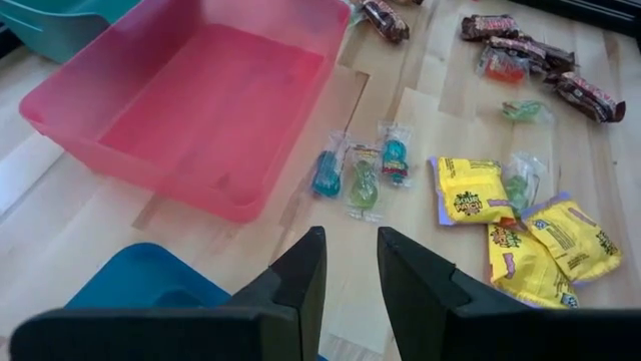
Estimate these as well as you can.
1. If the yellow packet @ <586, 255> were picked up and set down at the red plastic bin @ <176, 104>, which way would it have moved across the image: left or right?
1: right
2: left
2
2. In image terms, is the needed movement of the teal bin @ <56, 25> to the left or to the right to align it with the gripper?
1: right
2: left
1
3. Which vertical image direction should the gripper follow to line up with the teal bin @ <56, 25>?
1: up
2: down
1
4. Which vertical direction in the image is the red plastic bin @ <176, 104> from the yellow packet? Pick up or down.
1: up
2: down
1
